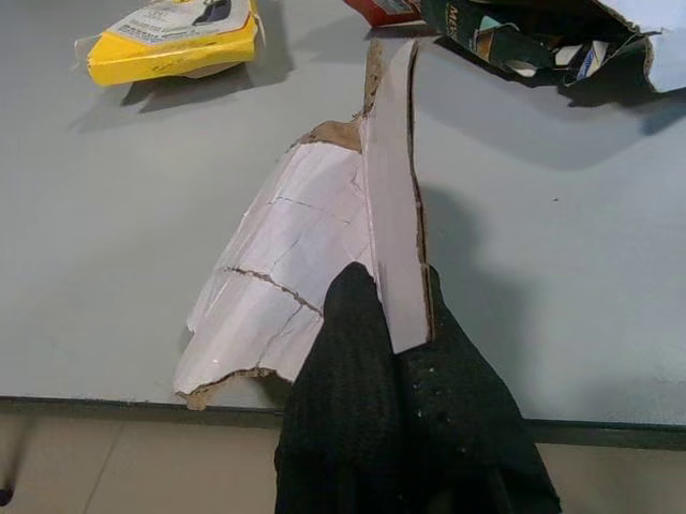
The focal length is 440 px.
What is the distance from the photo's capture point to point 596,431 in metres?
0.108

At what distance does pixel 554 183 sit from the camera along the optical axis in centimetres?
16.5

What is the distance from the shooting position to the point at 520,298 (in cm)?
13.4

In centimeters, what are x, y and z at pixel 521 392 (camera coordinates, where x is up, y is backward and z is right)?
(-3.6, -11.5, 4.6)

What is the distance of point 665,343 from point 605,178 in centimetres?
7.0

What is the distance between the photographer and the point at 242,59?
0.840 ft

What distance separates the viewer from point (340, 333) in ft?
0.227

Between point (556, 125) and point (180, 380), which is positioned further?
point (556, 125)

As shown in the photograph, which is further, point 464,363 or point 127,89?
point 127,89

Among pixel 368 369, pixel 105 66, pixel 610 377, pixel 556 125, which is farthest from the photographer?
pixel 105 66

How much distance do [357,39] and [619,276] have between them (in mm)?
229

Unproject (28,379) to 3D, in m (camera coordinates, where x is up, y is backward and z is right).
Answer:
(-0.043, -0.148, -0.111)

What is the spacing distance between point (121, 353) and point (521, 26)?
0.227 meters

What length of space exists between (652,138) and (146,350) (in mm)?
207

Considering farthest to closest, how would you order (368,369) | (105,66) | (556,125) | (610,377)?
(105,66) → (556,125) → (610,377) → (368,369)

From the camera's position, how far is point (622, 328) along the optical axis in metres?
0.123

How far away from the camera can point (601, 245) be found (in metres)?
0.142

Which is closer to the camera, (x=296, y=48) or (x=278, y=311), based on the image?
(x=278, y=311)

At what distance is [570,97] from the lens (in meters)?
0.198

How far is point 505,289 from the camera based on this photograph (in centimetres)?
13.7

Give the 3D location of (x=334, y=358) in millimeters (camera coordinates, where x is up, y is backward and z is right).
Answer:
(-15, -66, -2)

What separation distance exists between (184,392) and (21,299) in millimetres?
110

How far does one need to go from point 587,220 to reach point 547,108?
7.3 centimetres
